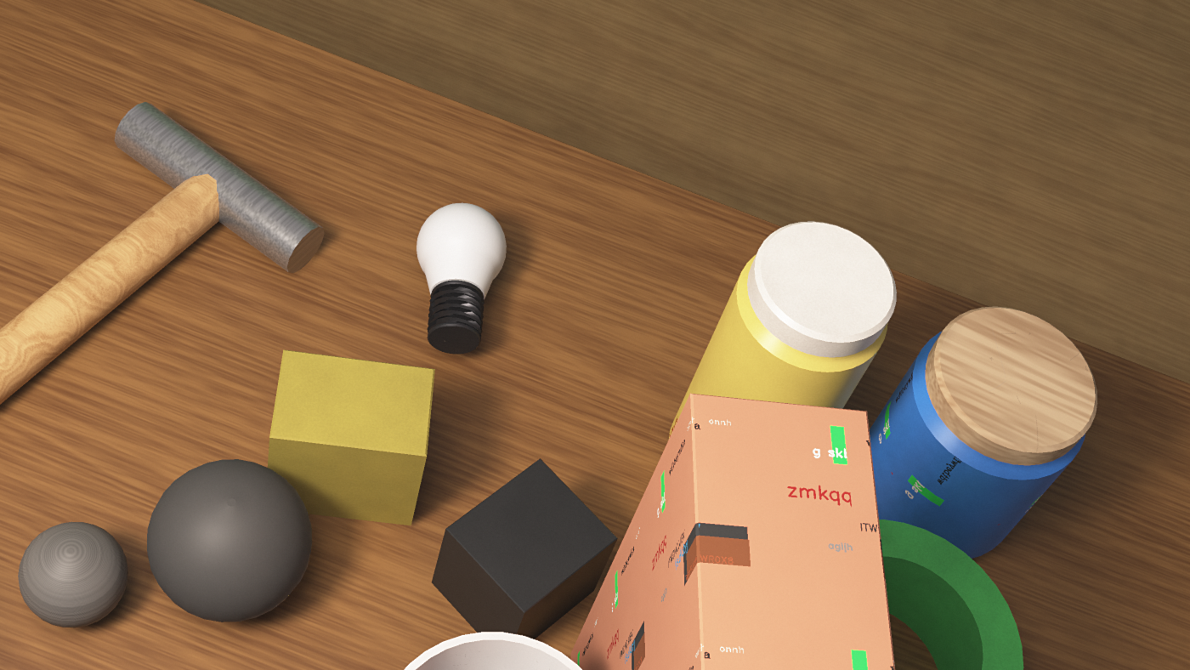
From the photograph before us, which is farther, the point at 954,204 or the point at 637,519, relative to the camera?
the point at 954,204

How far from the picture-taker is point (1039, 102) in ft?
6.74

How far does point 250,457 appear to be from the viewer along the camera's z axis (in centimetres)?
75.2

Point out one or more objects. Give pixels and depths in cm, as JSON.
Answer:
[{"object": "ball", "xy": [229, 540], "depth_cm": 66.0}, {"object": "bulb", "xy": [459, 272], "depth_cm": 78.7}]

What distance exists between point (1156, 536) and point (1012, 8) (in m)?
1.44

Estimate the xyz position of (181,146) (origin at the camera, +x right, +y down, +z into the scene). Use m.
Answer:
(-0.199, -0.091, 0.807)

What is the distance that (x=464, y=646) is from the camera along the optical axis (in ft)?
2.00

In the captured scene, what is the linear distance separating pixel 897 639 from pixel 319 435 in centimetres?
27.9

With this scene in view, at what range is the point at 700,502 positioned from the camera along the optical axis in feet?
1.73

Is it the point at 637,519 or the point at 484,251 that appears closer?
the point at 637,519

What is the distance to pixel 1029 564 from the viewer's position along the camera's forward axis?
801 mm

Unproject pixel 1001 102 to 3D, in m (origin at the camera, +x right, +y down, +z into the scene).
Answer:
(0.494, -0.283, 2.040)

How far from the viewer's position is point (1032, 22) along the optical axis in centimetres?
213.1

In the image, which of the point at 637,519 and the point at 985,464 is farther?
the point at 985,464

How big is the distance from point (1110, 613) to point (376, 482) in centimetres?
35.3

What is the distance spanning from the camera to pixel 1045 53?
2.10 metres

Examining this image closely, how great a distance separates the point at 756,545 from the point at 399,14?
149.4 cm

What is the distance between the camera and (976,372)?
72.4 centimetres
